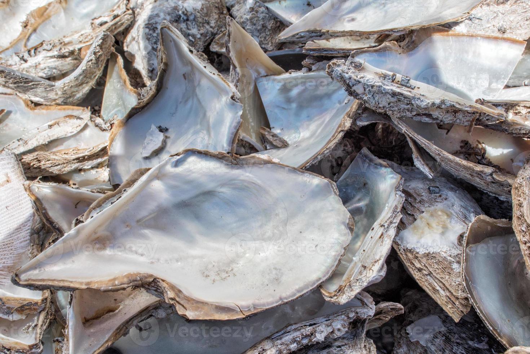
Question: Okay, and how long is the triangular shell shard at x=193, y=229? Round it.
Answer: Approx. 15 cm

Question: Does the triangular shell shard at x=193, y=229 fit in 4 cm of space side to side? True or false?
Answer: False

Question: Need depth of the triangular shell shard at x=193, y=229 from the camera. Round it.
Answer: Approx. 23 cm

